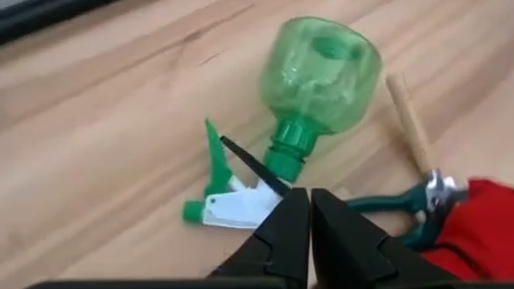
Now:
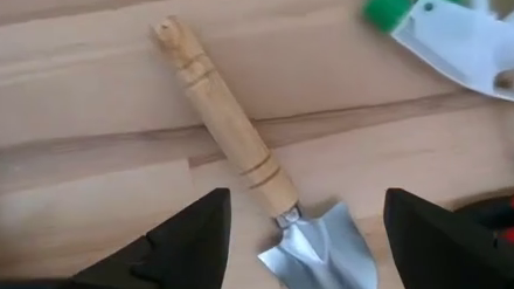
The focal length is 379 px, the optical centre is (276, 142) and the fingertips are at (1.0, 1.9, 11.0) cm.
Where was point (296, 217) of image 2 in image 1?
out of view
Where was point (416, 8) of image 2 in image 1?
[207, 204]
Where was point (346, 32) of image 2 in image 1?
[182, 233]
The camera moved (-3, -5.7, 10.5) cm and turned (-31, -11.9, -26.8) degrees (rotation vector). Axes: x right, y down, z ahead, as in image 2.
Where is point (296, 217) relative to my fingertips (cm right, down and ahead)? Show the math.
In image 1: out of view, so can't triangulate
Estimated depth ≈ 17.1 cm
Right of the camera = (x - centre x) × depth / focal length = (296 - 276) × 17.1 / 379 = 0.9 cm
Down from the camera = (y - centre y) × depth / focal length = (217 - 142) × 17.1 / 379 = 3.4 cm
Offset = (right, down, depth) - fingertips = (0.9, 3.4, 17.1) - (1.0, 1.9, 11.0) = (-0.1, 1.5, 6.1) cm
If I closed now, would that point be between the fingertips? no
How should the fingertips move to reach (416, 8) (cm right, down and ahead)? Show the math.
In image 1: (207, 204)
Lens distortion: small
Corrected for the turn = (207, 204) rotated by (31, 11.9, 26.8) degrees = (312, -23)
Disparity in x = 312 - 416 = -104 px
Pixels from centre = 312 - 276 = 36 px
Depth = (focal length × move right - pixels from centre × move ahead) / disparity = (379 × (-3) - 36 × 10.5) / (-104) = (-1137 - 378) / (-104) = -1515 / (-104) = 14.6 cm
Right of the camera = (x - centre x) × depth / focal length = (416 - 276) × 14.6 / 379 = 5.4 cm
Down from the camera = (y - centre y) × depth / focal length = (8 - 142) × 14.6 / 379 = -5.2 cm
Offset = (right, down, depth) - fingertips = (5.4, -5.2, 14.6) - (1.0, 1.9, 11.0) = (4.4, -7.1, 3.6) cm
If I closed now, would that point be between the fingertips? no
